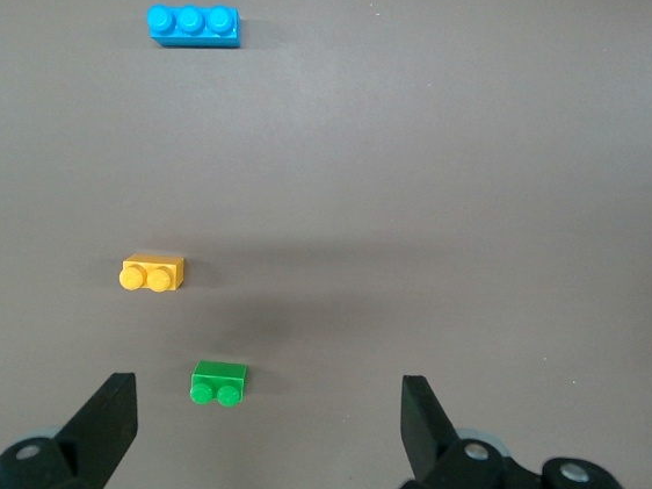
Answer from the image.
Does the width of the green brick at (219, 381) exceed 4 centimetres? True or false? true
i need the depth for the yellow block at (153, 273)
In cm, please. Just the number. 50.8
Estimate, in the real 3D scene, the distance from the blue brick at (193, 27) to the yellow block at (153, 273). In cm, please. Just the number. 27.1
